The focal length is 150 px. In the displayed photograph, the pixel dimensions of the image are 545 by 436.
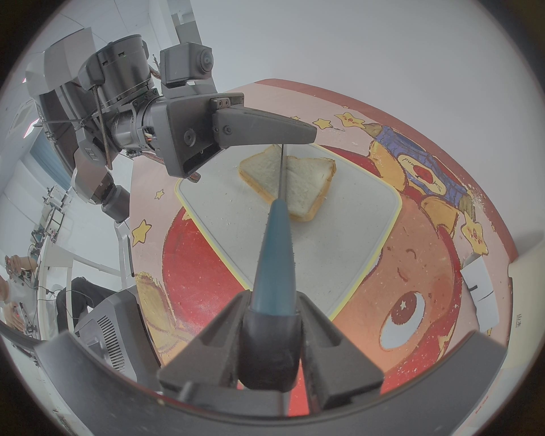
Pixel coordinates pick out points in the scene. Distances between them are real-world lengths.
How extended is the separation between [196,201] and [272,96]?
1.268 feet

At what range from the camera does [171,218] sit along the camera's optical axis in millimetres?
173

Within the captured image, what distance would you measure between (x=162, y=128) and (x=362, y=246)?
0.587 feet

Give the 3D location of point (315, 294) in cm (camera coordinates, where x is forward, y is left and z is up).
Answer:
(11.2, -3.7, -6.5)

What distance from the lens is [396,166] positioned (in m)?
0.18

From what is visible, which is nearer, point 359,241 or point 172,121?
point 172,121

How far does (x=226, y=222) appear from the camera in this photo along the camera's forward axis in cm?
15.7

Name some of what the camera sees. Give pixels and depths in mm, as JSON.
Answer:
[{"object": "bread", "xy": [301, 182], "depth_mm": 154}]

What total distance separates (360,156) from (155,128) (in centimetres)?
24.0

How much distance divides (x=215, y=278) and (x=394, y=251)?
7.10 inches

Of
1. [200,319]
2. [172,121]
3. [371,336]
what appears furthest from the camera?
[200,319]

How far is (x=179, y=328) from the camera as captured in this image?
107 millimetres

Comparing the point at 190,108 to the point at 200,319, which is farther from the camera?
the point at 200,319

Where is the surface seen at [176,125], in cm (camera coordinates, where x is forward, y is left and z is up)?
(6.6, 5.4, 5.2)

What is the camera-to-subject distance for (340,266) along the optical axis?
12.1cm

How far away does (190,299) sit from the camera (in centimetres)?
12.1

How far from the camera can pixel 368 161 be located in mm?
184

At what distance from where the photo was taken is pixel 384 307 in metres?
0.10
